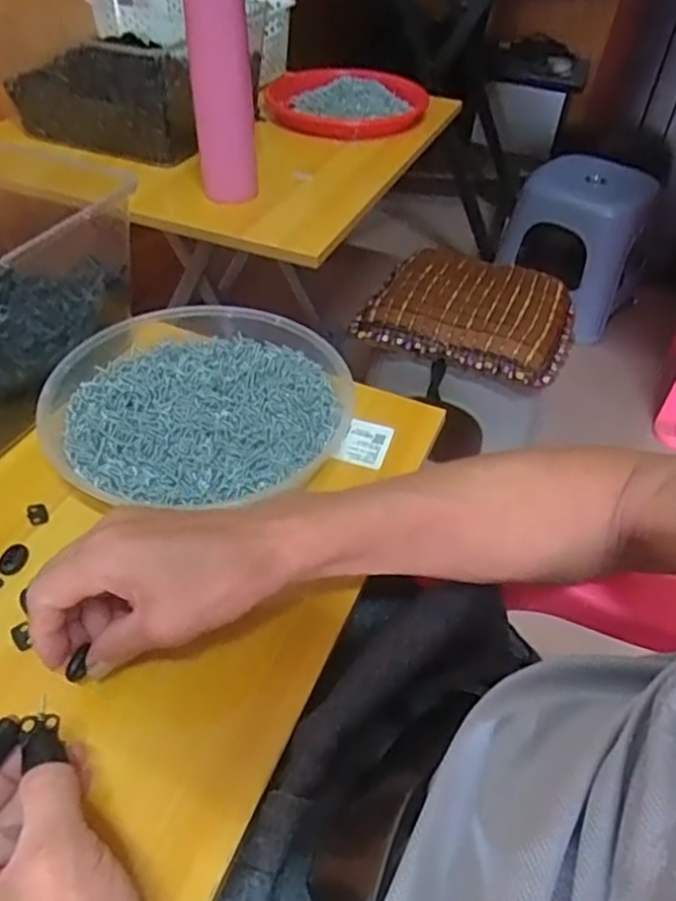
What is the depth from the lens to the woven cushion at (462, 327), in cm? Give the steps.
Edge pixels: (371, 296), (569, 349)
Physical span across the line of sight: about 31.2 cm
Span in the image = sqrt((569 - 371)^2 + (349 - 296)^2) = 205 px
Focal length: about 650 px
Distance = focal length * physical span / span in the image = 650 * 31.2 / 205 = 98.9 cm
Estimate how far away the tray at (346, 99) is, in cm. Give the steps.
Edge pixels: (263, 100), (427, 106)
Physical span across the line of sight: about 25.6 cm
Span in the image = sqrt((427 - 263)^2 + (106 - 100)^2) = 164 px
Distance = focal length * physical span / span in the image = 650 * 25.6 / 164 = 101.5 cm
